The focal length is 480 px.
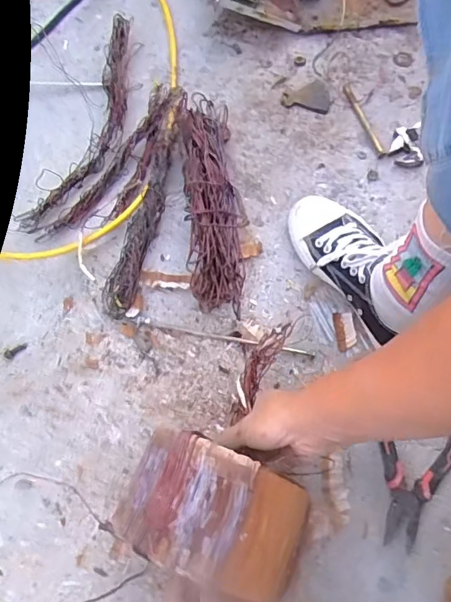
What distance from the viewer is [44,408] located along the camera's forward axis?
56.0 centimetres

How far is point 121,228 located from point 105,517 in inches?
13.71

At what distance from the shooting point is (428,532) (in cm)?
51.8

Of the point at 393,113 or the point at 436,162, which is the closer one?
the point at 436,162

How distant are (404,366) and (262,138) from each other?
0.498 m

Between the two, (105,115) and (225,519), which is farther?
(105,115)

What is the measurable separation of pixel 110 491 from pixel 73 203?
37.0 cm

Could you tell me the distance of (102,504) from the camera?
52.6 cm

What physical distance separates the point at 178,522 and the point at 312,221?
398 mm

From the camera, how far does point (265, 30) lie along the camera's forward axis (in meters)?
0.771

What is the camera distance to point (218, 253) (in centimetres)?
56.8

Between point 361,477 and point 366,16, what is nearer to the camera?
point 361,477

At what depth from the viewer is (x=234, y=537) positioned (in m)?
0.379

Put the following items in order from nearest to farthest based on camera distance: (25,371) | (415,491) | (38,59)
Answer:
(415,491), (25,371), (38,59)

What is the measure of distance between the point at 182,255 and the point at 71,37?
0.430 metres

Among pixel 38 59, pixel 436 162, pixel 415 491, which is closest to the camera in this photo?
pixel 436 162

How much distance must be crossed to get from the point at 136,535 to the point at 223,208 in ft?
1.243

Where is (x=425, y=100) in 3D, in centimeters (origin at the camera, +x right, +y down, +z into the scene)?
(16.2, -16.3, 38.6)

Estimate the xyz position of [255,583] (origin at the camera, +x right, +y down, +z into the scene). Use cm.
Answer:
(2.4, 22.7, 38.6)

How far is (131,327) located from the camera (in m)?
0.595

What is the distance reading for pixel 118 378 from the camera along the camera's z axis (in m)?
0.574

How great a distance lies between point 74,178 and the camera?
64.6cm

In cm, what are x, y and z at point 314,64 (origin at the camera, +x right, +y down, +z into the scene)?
(14.3, -37.9, 76.2)
